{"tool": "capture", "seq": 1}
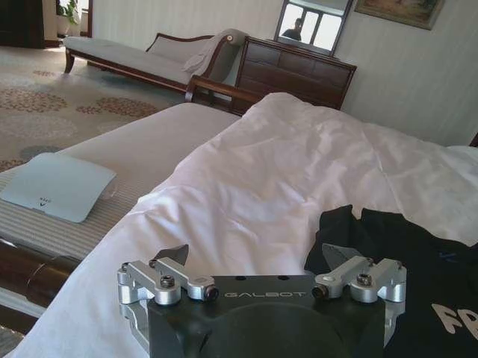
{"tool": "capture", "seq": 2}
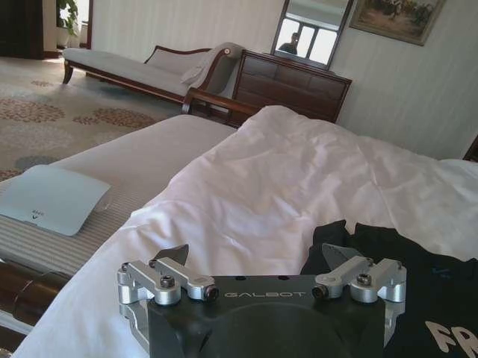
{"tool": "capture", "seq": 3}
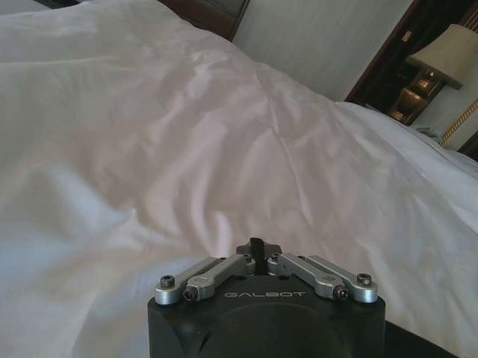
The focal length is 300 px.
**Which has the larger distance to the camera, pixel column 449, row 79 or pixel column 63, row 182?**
Pixel column 449, row 79 is more distant.

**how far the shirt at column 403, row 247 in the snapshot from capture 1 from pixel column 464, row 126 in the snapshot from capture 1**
3.67 m

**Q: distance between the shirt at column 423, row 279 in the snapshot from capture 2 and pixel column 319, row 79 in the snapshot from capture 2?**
They're about 2.82 m apart.

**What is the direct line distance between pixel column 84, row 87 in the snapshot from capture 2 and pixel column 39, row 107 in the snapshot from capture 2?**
Somewhere around 1.02 m.

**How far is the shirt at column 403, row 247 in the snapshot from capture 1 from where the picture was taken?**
Around 0.50 m.

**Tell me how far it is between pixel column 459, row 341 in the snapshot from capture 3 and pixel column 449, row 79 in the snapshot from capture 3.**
It comes to 2.30 m.

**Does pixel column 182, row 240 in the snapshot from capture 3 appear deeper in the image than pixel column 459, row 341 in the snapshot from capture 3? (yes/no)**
no

